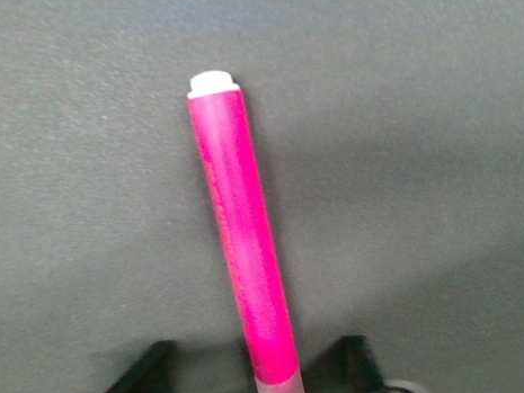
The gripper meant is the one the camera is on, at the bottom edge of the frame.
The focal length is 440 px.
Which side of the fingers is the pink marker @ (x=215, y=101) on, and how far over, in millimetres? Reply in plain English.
Estimate: 10 millimeters to the left.
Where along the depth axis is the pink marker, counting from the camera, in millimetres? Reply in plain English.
The camera is 122 millimeters from the pink marker.
